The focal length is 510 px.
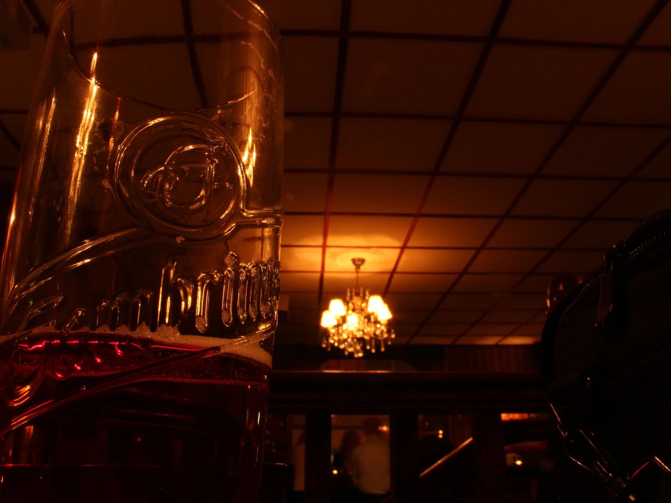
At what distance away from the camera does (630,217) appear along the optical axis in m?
4.44

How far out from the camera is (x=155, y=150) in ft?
0.97

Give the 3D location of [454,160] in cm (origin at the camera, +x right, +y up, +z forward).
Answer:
(84, 64, 362)

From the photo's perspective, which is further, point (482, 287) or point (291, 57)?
point (482, 287)

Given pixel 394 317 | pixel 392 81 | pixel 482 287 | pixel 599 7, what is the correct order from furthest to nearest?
pixel 394 317, pixel 482 287, pixel 392 81, pixel 599 7

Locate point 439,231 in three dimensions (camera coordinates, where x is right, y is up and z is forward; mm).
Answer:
(960, 180, 4715)

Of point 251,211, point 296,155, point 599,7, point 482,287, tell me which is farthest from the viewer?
point 482,287

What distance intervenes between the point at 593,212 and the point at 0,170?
4778mm

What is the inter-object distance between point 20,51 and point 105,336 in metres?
2.99

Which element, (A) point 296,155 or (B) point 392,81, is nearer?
(B) point 392,81

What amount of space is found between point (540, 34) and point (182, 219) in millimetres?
2759

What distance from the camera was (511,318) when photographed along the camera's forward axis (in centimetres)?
761

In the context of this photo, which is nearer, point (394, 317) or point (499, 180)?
point (499, 180)

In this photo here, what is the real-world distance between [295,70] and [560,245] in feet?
11.3

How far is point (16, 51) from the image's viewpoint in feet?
8.47

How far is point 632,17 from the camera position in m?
2.49

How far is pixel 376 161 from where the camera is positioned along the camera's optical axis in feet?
11.9

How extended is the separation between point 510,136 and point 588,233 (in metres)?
1.94

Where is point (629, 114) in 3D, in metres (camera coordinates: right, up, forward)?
(1.81, 0.84, 3.18)

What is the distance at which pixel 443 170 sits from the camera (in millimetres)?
3744

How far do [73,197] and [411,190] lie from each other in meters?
3.82

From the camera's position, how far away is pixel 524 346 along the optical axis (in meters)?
9.53

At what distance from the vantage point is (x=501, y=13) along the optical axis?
2435mm
